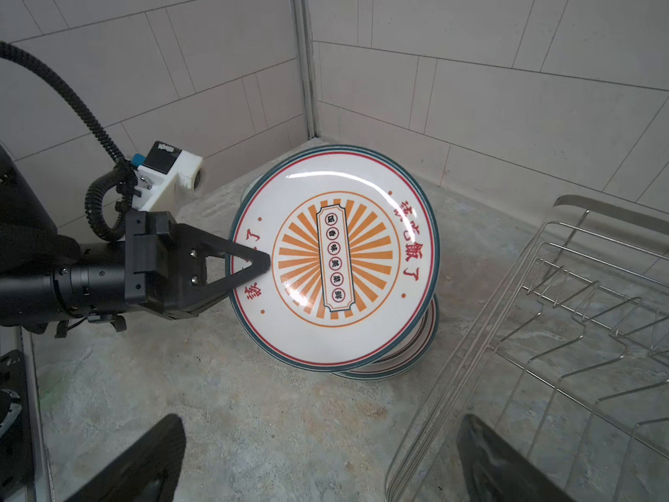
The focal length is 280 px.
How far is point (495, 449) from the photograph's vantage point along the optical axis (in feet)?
0.247

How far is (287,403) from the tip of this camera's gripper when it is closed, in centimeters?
26.3

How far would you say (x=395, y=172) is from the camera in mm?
243

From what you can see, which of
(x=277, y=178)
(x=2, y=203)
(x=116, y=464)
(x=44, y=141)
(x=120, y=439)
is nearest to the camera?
(x=116, y=464)

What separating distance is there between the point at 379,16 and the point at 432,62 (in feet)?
0.446

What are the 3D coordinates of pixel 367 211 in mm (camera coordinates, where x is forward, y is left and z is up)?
(247, -26, 31)

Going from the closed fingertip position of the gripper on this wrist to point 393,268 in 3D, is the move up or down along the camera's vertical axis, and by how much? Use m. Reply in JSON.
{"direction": "up", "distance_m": 0.042}

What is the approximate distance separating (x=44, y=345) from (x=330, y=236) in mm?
484

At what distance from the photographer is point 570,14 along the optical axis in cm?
39.2

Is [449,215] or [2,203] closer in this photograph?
[2,203]

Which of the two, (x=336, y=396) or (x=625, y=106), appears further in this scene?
(x=625, y=106)

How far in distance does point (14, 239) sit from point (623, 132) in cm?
63.5

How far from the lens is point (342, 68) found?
26.56 inches

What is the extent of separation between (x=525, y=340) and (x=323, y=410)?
10.45 inches

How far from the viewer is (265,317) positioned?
236 mm

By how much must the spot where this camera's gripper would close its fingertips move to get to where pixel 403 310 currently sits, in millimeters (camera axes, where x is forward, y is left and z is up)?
(124, -59, 14)

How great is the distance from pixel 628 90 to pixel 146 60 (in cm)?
73.1

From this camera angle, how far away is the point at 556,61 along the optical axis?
41.8 centimetres

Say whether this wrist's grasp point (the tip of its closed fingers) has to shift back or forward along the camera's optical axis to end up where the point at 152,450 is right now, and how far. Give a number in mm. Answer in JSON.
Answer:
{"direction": "back", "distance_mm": 20}

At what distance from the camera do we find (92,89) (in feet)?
1.579

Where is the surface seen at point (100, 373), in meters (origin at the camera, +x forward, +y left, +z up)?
(0.356, 0.325, -0.159)

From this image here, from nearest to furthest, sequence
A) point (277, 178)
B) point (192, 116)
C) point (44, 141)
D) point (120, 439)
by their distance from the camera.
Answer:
point (277, 178), point (120, 439), point (44, 141), point (192, 116)

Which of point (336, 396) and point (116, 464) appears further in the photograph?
point (336, 396)

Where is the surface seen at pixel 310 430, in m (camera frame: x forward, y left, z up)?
(0.302, 0.028, -0.188)

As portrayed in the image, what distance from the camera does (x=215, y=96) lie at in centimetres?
62.9

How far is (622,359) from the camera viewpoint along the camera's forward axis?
1.138ft

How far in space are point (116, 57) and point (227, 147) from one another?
0.248 meters
